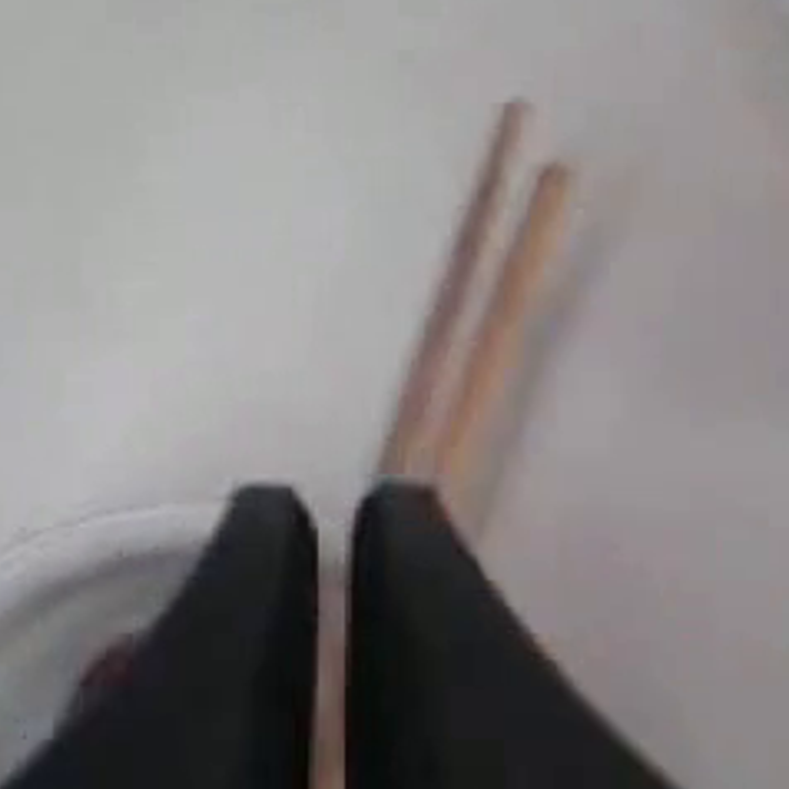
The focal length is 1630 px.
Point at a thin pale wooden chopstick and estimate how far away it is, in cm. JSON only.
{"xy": [406, 459], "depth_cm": 31.4}
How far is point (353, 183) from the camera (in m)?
0.325
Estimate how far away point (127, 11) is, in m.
0.334
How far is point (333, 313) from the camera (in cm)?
32.0
